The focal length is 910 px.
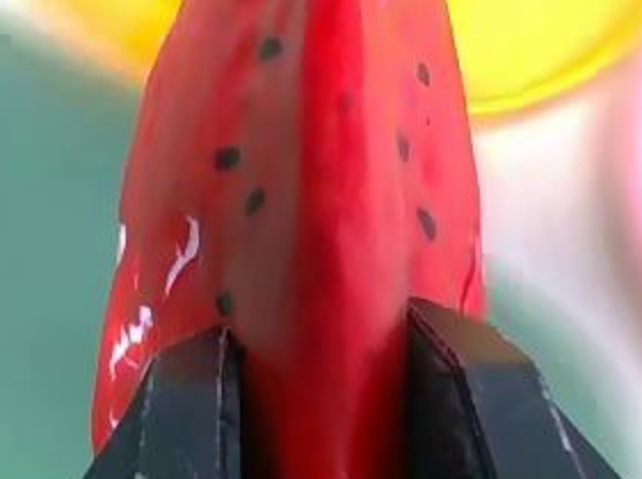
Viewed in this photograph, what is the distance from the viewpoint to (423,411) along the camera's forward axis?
0.251 ft

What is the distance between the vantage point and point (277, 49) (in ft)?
0.29

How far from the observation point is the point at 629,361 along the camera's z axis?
0.717 feet

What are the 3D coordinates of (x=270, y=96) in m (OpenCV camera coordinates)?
(-0.005, -0.013, 0.086)

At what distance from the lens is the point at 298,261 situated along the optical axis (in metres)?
0.08

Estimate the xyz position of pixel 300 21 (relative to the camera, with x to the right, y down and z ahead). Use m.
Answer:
(-0.002, -0.020, 0.086)

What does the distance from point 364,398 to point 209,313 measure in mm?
19

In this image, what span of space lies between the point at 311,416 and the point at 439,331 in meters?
0.01

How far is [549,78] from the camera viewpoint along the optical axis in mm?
256

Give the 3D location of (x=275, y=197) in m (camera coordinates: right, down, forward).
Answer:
(-0.004, -0.004, 0.082)

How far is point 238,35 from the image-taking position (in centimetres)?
9.4

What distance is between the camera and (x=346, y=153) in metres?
0.08

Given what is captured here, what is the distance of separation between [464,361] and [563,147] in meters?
0.18

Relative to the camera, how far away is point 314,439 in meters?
0.07

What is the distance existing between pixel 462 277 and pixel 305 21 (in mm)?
39

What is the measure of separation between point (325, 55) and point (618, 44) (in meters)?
0.20

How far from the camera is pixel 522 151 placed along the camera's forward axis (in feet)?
0.81
